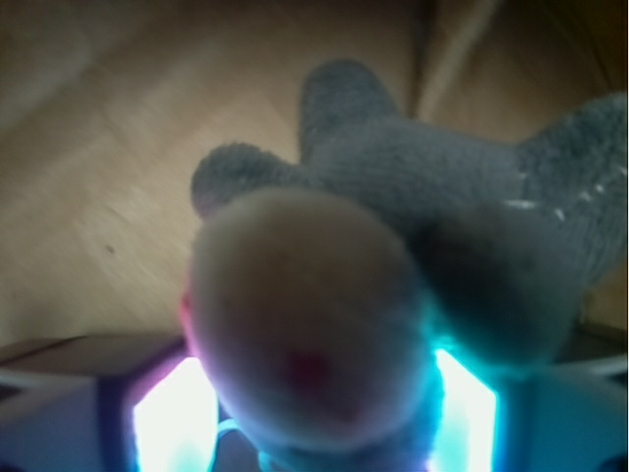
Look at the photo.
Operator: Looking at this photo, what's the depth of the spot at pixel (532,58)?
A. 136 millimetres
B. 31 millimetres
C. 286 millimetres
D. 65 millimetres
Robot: D
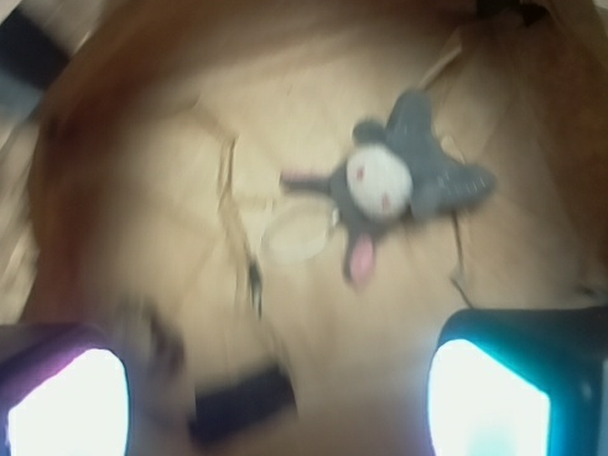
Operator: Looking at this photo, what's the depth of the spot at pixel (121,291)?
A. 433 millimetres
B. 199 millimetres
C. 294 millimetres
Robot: B
